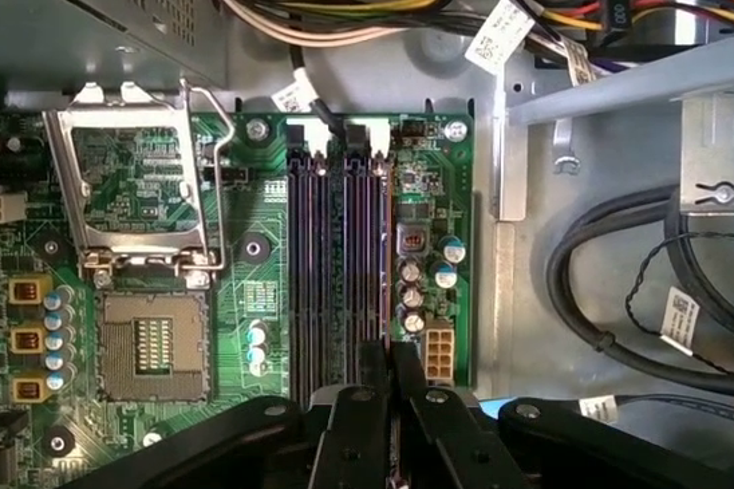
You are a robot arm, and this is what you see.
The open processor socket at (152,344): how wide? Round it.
4 cm
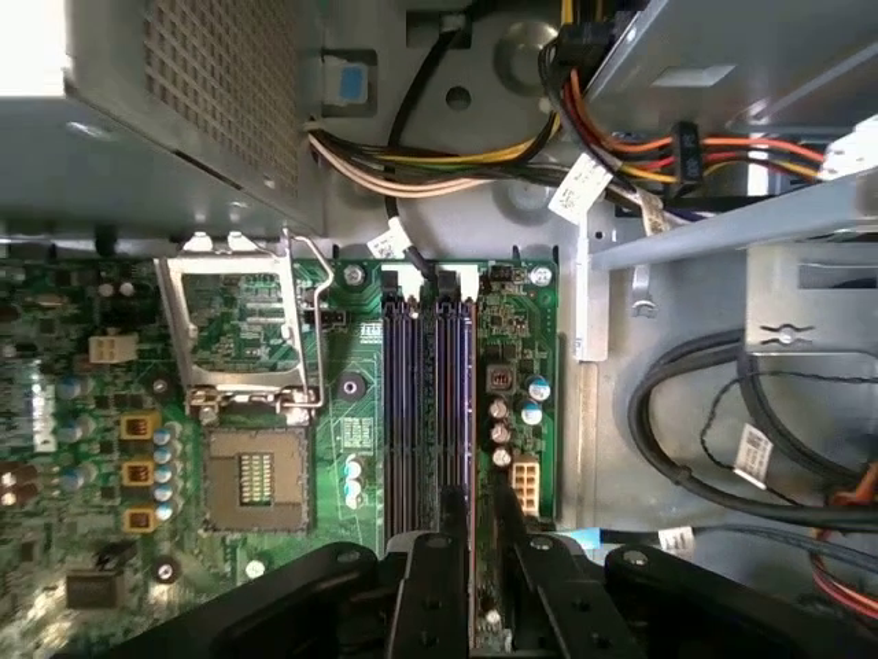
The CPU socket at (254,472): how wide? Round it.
4 cm
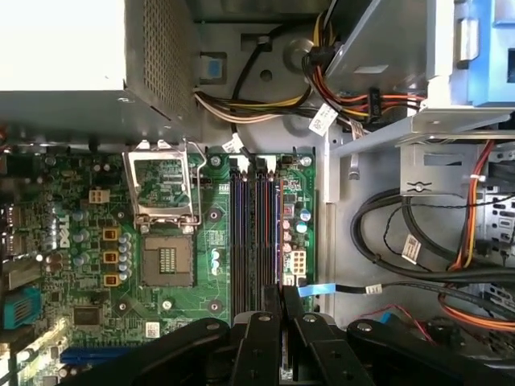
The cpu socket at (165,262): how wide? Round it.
4 cm
